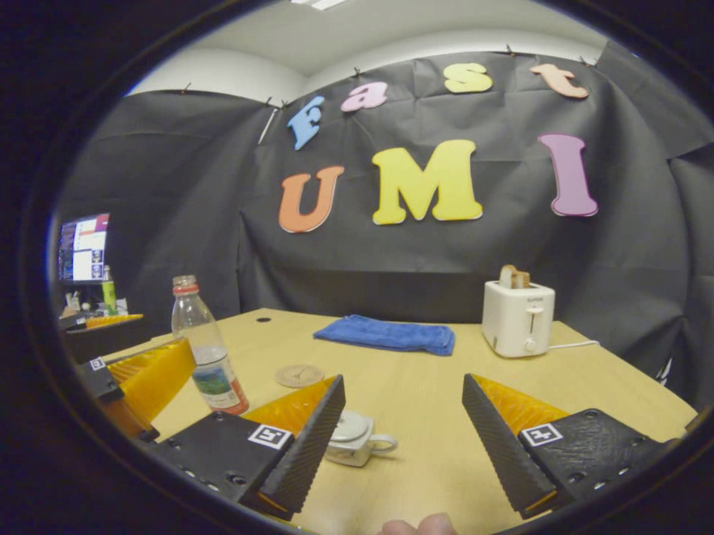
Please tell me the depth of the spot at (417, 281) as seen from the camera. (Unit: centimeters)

67.5 centimeters.

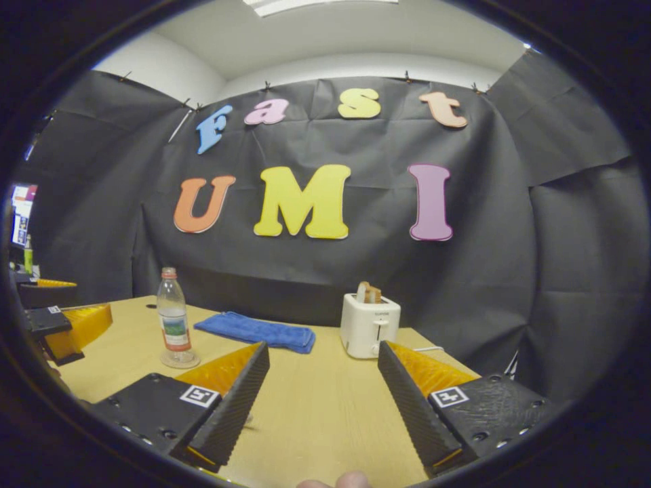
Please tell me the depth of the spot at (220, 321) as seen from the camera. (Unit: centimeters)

58.4 centimeters.

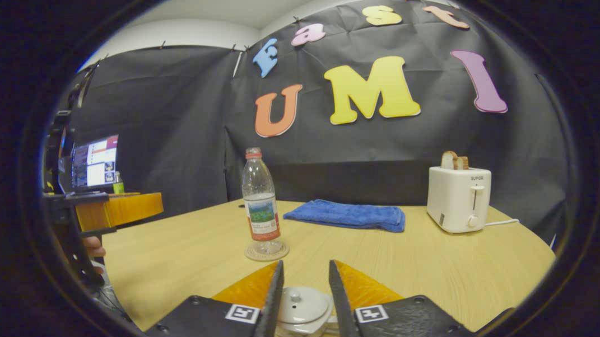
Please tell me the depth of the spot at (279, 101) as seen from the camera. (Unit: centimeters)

82.9 centimeters.

